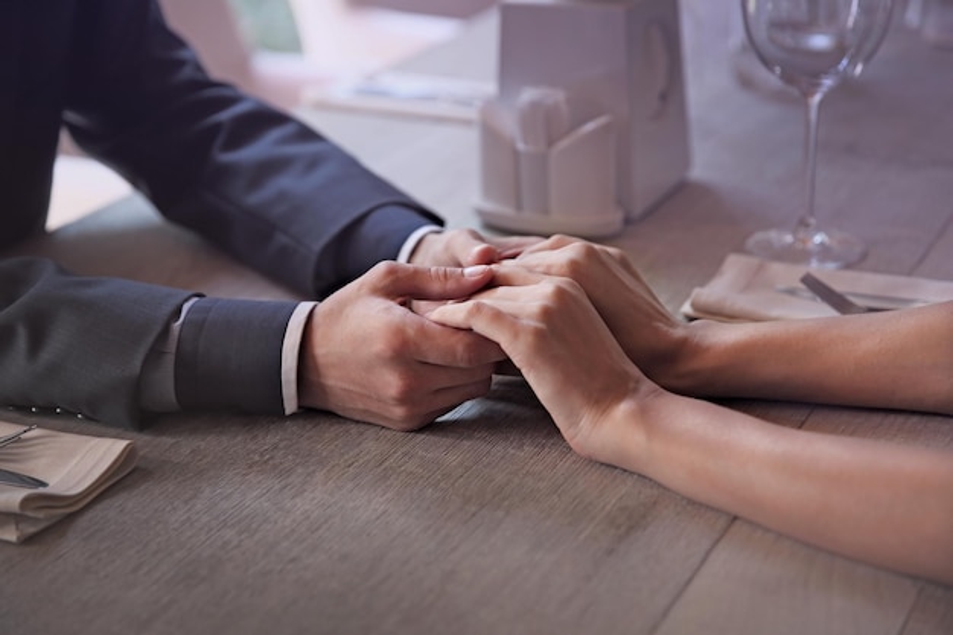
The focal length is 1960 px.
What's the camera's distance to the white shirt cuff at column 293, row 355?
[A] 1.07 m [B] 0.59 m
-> A
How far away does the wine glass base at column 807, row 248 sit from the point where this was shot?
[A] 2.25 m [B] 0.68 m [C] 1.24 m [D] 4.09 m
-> C
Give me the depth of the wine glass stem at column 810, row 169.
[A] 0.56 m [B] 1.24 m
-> B
